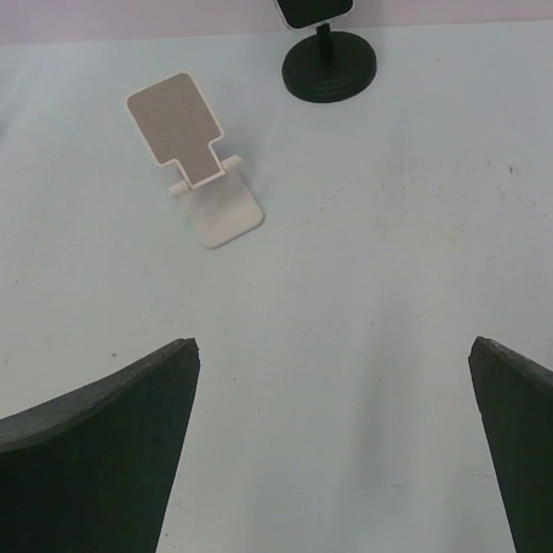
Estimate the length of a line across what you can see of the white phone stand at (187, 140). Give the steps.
Physical size ≈ 14.8 cm
Edge pixels: (159, 83), (236, 237)
Size in pixels = √((236 − 159)² + (237 − 83)²) = 172 px
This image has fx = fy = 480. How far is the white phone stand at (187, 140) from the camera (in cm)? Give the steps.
Depth = focal length × physical size / size in pixels = 480 × 14.8 / 172 = 41.3 cm
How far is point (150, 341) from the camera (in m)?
0.419
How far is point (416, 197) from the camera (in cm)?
45.7
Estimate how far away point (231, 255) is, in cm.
45.1
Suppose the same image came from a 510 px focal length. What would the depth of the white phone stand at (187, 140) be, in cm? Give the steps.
Depth = focal length × physical size / size in pixels = 510 × 14.8 / 172 = 43.9 cm
